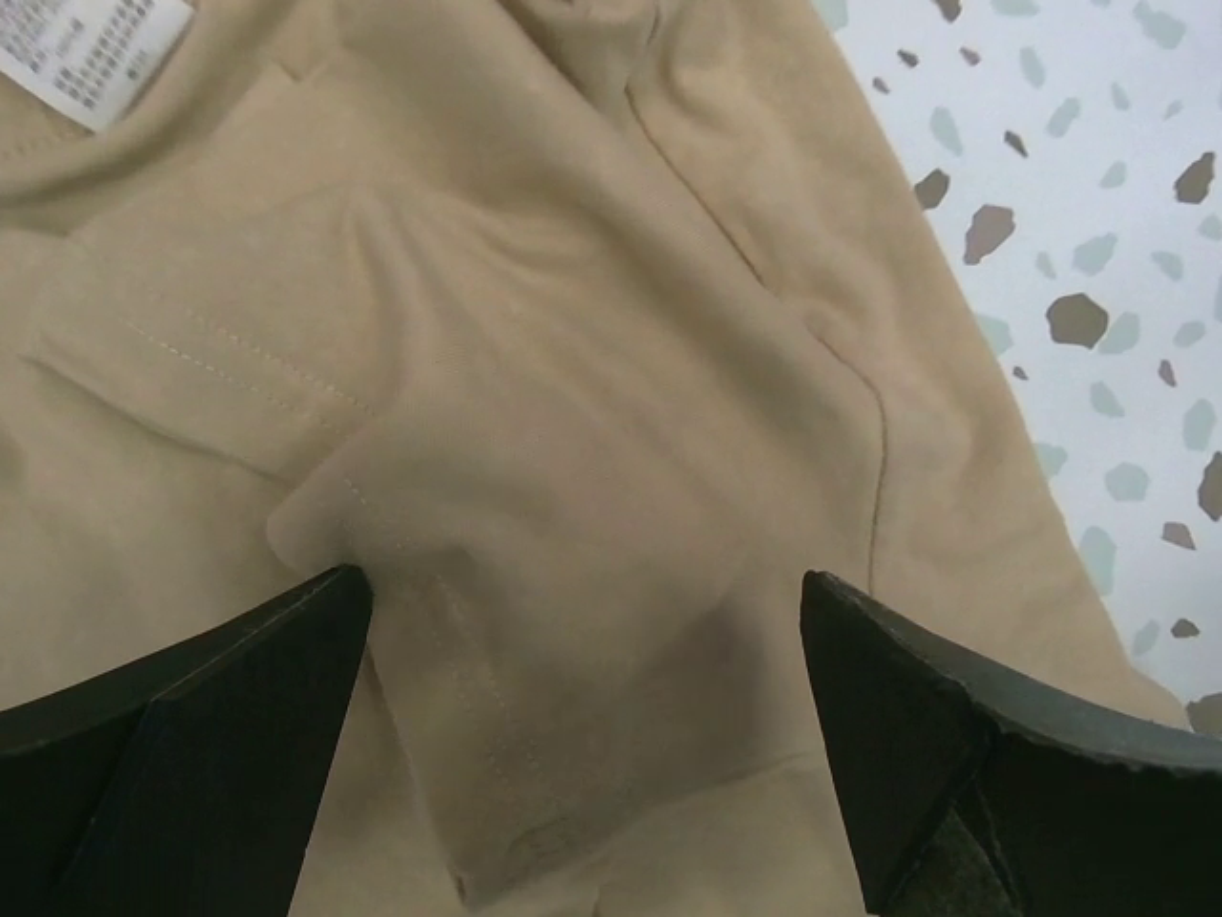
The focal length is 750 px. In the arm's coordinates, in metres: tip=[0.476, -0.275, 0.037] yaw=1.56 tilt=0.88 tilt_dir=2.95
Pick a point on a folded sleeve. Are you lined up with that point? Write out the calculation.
Folded sleeve: pixel (575, 575)
Where the gripper would land if it went straight down: (568, 576)
Gap right in the picture: about 0.002 m
Gap up in the picture: about 0.000 m
Picture right, in the arm's axes = (cos(yaw), sin(yaw)) = (cos(1.56), sin(1.56)) = (0.011, 1.000)
Picture up, in the arm's axes = (-sin(yaw), cos(yaw)) = (-1.000, 0.011)
Move = gap right * picture right + gap up * picture up = 0.002 * (0.011, 1.000) + 0.000 * (-1.000, 0.011) = (0.000, 0.002) m
Target = tip + move = (0.476, -0.275) + (0.000, 0.002) = (0.476, -0.273) m
Distance to move = sqrt(0.000^2 + 0.002^2) = 0.002 m
Lined up (within 0.02 m)? 0.002 < 0.02, so yes
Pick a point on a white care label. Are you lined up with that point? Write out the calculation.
White care label: pixel (105, 46)
Where the gripper would land if it went straight down: (568, 576)
Gap right in the picture: about -0.094 m
Gap up in the picture: about 0.107 m
Picture right, in the arm's axes = (cos(yaw), sin(yaw)) = (cos(1.56), sin(1.56)) = (0.011, 1.000)
Picture up, in the arm's axes = (-sin(yaw), cos(yaw)) = (-1.000, 0.011)
Move = gap right * picture right + gap up * picture up = -0.094 * (0.011, 1.000) + 0.107 * (-1.000, 0.011) = (-0.108, -0.093) m
Target = tip + move = (0.476, -0.275) + (-0.108, -0.093) = (0.368, -0.368) m
Distance to move = sqrt((-0.108)^2 + (-0.093)^2) = 0.143 m
Lined up (within 0.02 m)? 0.143 >= 0.02, so no
